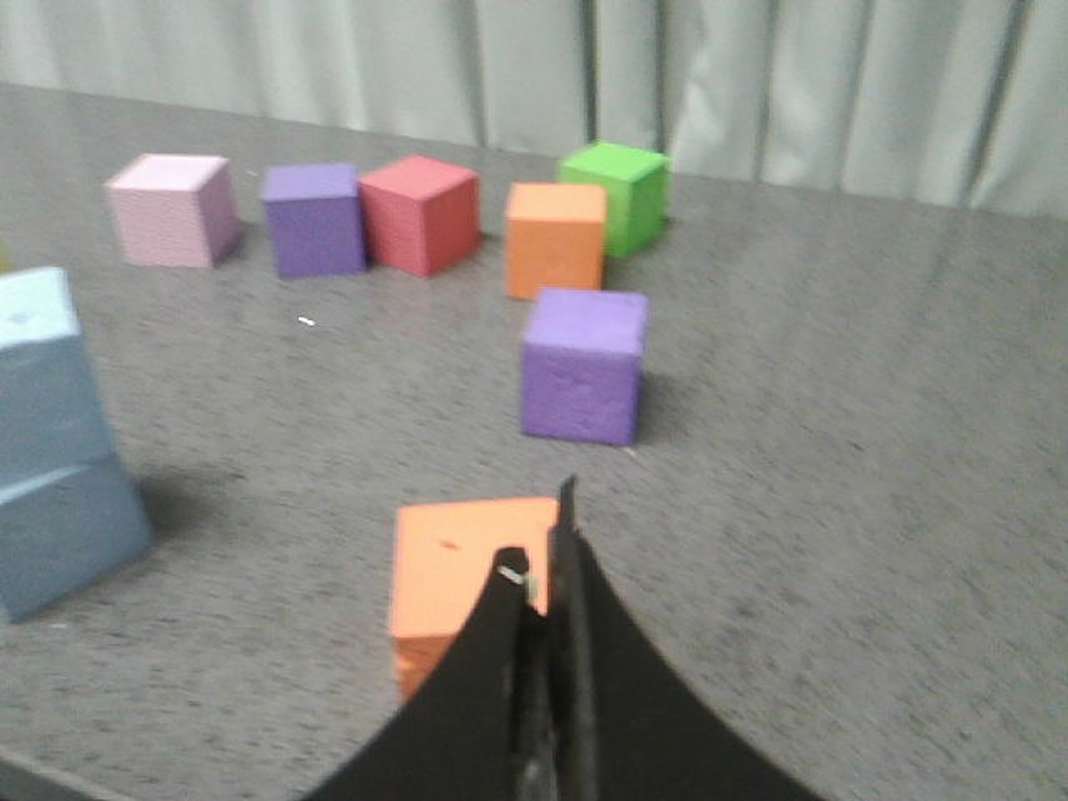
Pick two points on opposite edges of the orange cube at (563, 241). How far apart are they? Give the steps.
Actual size ≈ 6.2 cm
Endpoints: (506, 241), (603, 241)
Size in the image = 603 - 506 = 97 px
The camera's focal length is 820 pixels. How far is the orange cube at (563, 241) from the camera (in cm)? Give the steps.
Distance from the camera = focal length * actual size / size in the image = 820 * 6.2 / 97 = 52.4 cm
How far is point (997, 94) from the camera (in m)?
0.647
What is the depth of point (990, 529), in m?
0.380
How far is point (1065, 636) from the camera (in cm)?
33.2
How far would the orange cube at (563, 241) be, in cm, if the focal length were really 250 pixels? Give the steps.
Distance from the camera = focal length * actual size / size in the image = 250 * 6.2 / 97 = 16.0 cm
